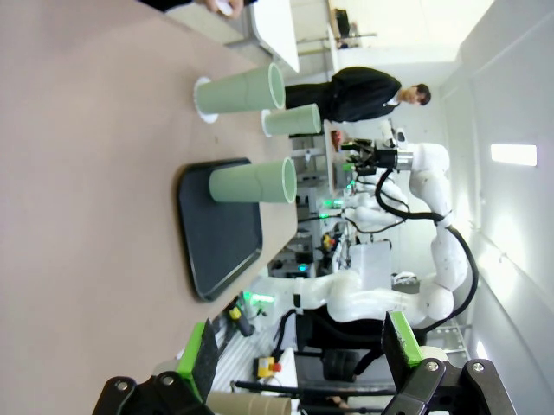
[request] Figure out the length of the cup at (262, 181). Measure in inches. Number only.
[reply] 6.9
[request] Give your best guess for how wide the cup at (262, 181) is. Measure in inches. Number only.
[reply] 2.8
